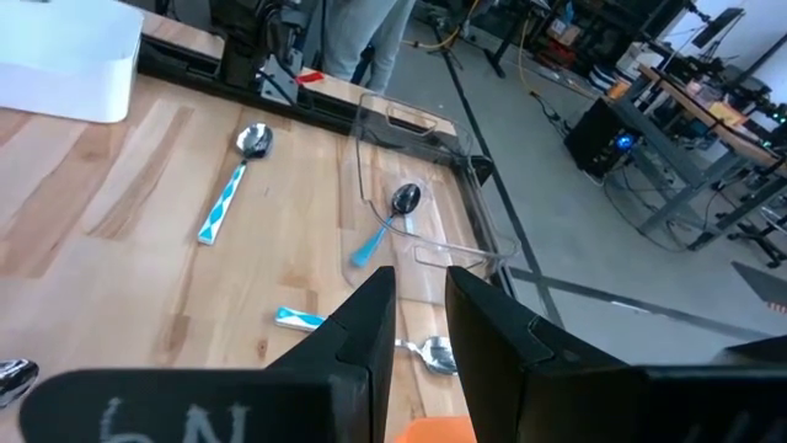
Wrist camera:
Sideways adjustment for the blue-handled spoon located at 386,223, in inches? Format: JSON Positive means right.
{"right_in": -0.7}
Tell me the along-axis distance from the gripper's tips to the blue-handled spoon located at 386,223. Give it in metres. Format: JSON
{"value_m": 0.384}
